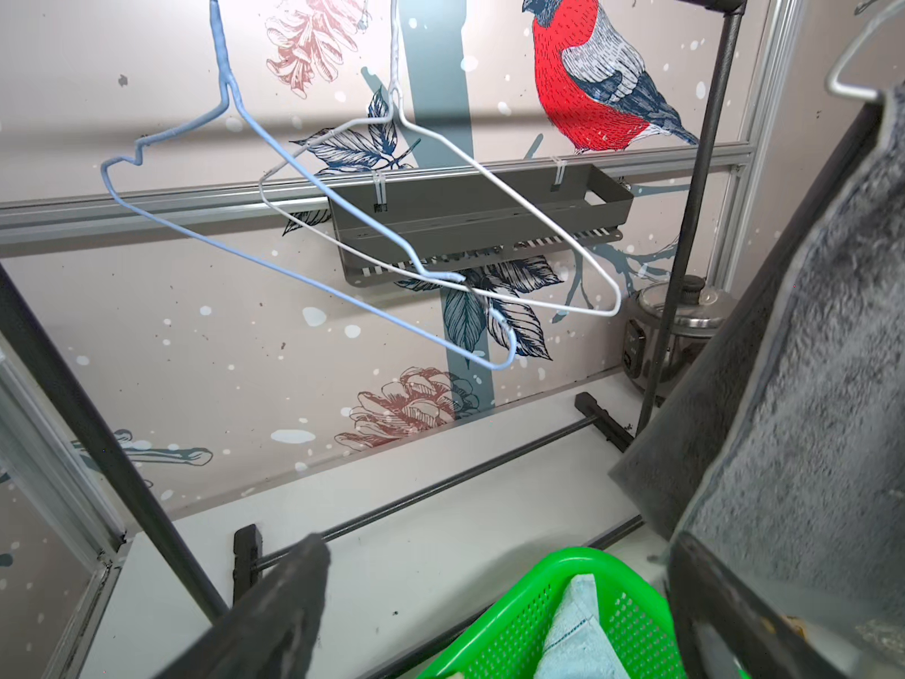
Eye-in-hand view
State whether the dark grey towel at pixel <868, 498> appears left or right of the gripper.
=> Right, that's it.
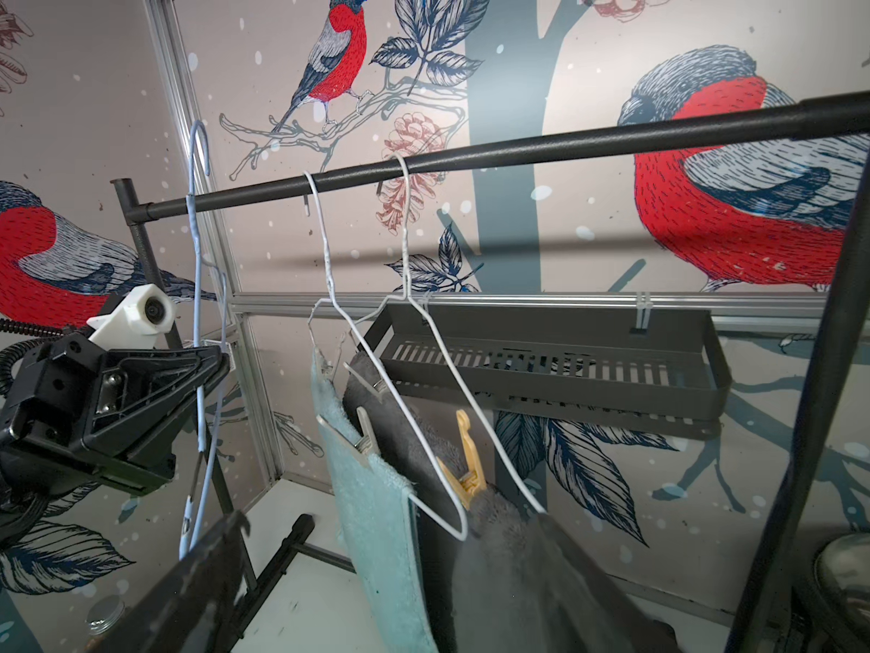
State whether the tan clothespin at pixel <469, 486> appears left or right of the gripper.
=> Right, that's it.
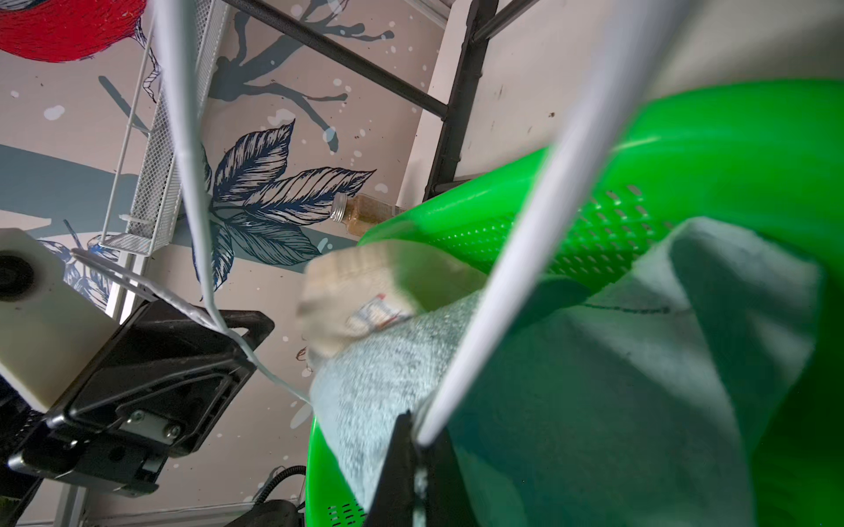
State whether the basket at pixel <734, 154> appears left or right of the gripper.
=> Right, that's it.
